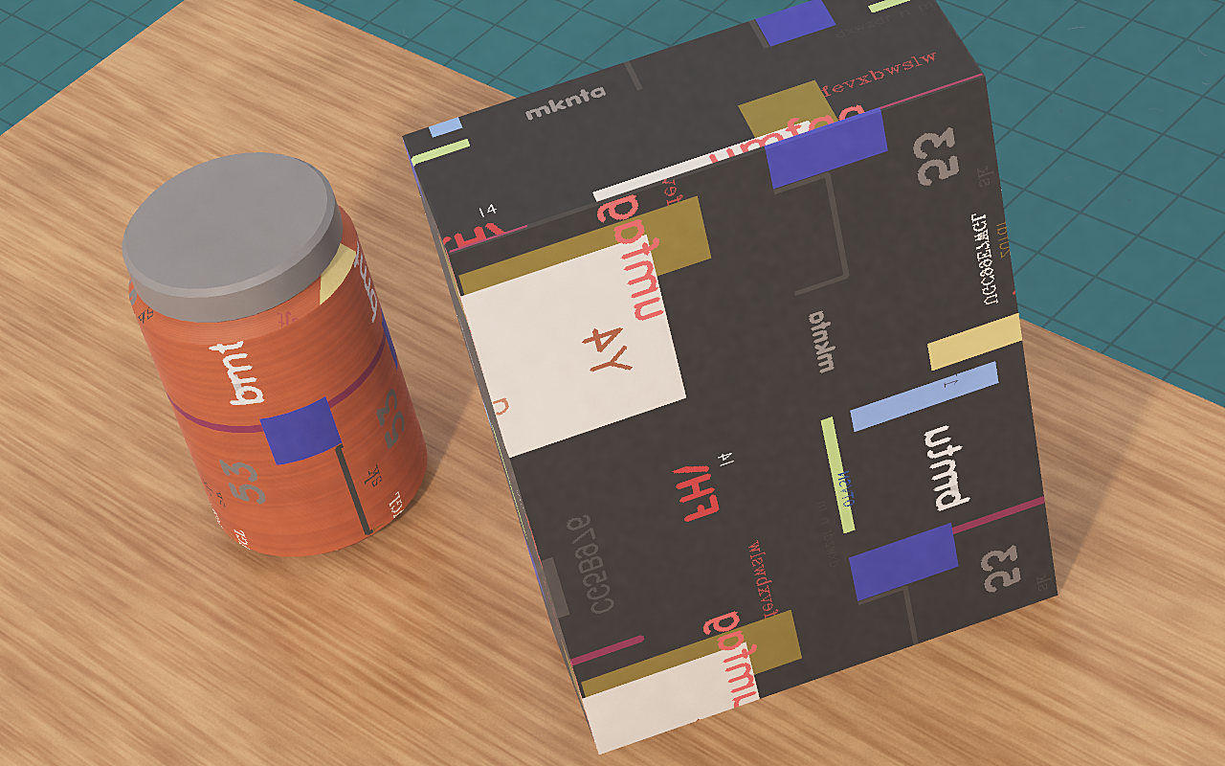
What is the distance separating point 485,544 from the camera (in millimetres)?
1079

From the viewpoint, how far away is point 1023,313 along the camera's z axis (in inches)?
95.71

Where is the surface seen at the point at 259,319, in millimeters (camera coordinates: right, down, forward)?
(-116, -21, 1015)

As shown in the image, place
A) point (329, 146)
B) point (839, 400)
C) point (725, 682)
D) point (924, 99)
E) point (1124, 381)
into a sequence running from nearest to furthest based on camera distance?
point (924, 99), point (839, 400), point (725, 682), point (1124, 381), point (329, 146)

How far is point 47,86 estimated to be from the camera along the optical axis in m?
2.918

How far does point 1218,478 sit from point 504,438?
0.270 metres

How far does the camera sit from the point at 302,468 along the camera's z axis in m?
1.055

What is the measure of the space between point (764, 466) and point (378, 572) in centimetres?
19.5

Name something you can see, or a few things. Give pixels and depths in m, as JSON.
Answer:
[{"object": "jar", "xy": [275, 353], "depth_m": 1.020}]

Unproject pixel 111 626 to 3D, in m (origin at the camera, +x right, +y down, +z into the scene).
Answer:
(-0.176, 0.085, 1.085)

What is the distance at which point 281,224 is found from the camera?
3.354 feet

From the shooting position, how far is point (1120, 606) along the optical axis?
1.002 meters

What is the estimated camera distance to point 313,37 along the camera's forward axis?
4.338ft

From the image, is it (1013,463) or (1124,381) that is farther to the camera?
(1124,381)

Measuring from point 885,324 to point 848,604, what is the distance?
4.46 inches

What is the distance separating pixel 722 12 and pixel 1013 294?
190.2cm

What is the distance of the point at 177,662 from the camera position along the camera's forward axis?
1.066 meters

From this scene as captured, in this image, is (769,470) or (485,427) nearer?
(769,470)
